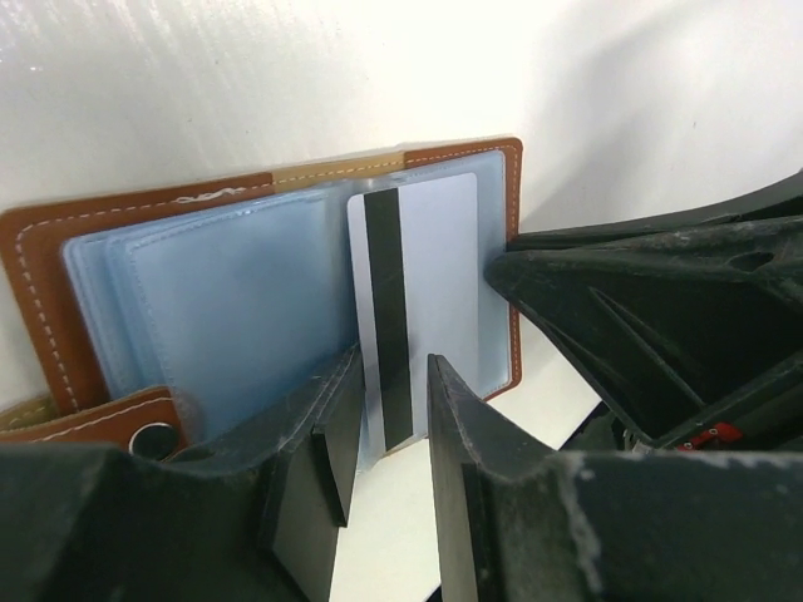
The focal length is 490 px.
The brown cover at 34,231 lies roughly 9.2 centimeters from the fingertips.
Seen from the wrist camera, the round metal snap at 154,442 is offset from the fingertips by 5.3 centimeters to the left.
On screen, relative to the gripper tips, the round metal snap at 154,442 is lower.
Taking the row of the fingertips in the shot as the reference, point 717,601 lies below it.
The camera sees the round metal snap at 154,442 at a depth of 11.3 centimeters.
